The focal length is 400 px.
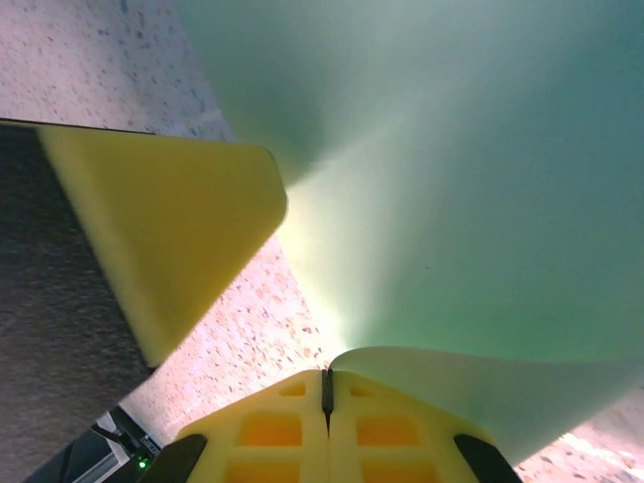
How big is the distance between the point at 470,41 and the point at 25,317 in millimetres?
76

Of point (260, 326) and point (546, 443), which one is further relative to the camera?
point (260, 326)

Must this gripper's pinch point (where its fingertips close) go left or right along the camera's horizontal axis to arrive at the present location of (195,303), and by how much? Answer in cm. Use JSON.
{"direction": "left", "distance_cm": 2.1}

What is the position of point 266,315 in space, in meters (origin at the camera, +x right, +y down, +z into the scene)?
(-0.021, 0.025, 0.143)

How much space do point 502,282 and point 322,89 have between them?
0.181ft

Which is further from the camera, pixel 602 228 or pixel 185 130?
pixel 185 130

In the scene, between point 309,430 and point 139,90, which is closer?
point 309,430

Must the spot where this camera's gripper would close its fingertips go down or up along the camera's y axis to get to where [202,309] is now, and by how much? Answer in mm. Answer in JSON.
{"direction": "up", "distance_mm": 25}

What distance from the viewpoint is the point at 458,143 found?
7.2cm

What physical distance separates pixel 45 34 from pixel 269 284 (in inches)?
5.75

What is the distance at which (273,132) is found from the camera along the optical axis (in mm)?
101

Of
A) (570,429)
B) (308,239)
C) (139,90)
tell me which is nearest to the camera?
(570,429)

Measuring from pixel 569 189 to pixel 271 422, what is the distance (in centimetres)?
6.4

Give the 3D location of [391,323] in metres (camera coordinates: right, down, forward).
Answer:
(0.018, 0.020, 0.103)

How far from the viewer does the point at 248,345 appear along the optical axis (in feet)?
0.54

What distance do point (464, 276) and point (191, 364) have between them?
18.4 centimetres

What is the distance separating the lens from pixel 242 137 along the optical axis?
110 millimetres

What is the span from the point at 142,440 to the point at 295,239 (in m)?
0.41

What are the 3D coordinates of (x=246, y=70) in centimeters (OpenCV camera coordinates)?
(-1.9, -4.4, 9.8)

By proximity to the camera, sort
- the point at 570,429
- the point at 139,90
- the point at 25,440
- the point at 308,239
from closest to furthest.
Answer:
the point at 25,440 → the point at 570,429 → the point at 308,239 → the point at 139,90

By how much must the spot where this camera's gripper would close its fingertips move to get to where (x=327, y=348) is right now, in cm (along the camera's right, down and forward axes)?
(0.0, -0.1, 3.4)

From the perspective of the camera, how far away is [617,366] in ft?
0.23

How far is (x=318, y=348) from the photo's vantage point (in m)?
0.13

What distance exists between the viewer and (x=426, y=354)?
0.324ft

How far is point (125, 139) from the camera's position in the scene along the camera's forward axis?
0.05 metres

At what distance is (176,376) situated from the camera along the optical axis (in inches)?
9.93

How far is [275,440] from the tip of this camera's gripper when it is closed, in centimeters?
2.3
